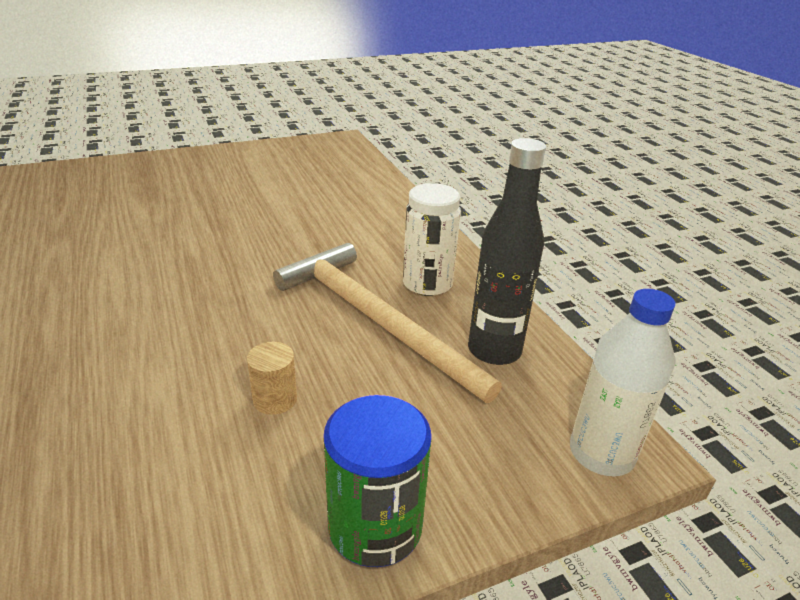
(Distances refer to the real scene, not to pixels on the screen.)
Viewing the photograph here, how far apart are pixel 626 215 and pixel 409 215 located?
7.438ft

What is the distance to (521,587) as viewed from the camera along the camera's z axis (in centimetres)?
125.1

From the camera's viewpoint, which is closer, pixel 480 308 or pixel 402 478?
pixel 402 478

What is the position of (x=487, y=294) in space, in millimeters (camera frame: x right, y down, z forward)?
(87, -5, 597)

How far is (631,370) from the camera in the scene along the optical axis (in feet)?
1.504

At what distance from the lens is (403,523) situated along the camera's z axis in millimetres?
420

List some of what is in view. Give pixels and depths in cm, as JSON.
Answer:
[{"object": "jar", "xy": [431, 238], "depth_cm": 68.6}]

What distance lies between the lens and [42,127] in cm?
331.8

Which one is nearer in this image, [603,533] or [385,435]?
[385,435]

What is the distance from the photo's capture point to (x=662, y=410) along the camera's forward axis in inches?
66.68

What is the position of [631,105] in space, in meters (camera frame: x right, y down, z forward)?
(1.573, -1.321, 4.085)

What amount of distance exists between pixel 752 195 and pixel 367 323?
2.901 meters

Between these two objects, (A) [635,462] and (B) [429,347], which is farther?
(B) [429,347]

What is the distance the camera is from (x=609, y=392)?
1.570 ft

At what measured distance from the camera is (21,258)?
2.539 ft

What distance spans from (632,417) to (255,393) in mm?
330

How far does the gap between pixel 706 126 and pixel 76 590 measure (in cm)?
419.2

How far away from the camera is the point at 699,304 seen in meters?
2.138
